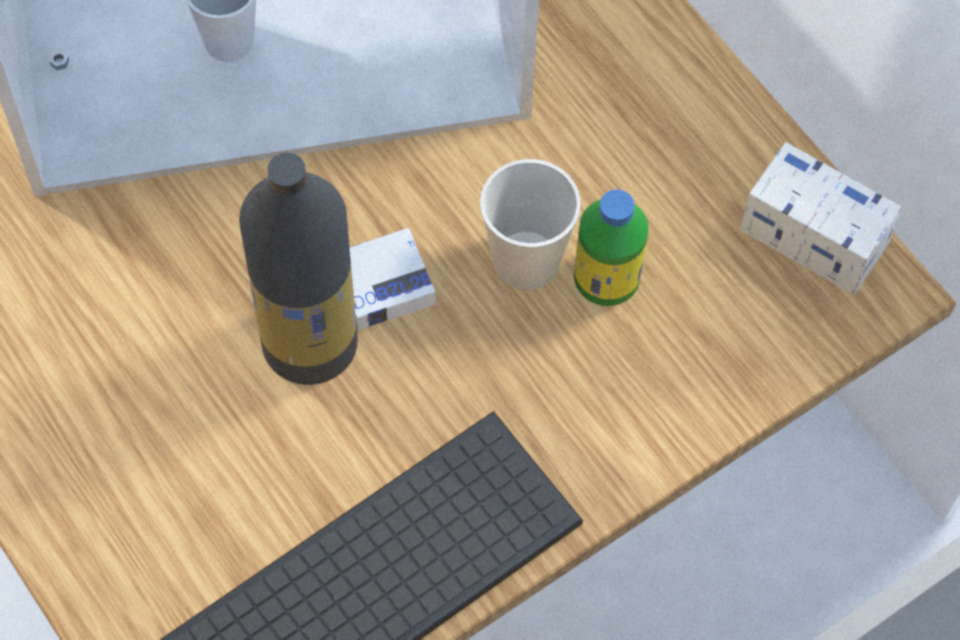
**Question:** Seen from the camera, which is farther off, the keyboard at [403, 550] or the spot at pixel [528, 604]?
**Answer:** the spot at pixel [528, 604]

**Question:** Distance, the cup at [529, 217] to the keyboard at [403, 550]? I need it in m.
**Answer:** around 0.34 metres

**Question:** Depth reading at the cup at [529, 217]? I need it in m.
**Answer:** around 1.98 metres

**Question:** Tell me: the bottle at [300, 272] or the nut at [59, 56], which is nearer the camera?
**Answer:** the bottle

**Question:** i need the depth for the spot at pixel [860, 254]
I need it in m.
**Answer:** around 1.92 metres

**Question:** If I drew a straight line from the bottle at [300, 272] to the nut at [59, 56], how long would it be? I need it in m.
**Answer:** around 0.47 metres

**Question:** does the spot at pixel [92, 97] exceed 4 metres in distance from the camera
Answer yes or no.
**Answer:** no

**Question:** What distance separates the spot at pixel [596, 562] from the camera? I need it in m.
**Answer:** around 2.77 metres

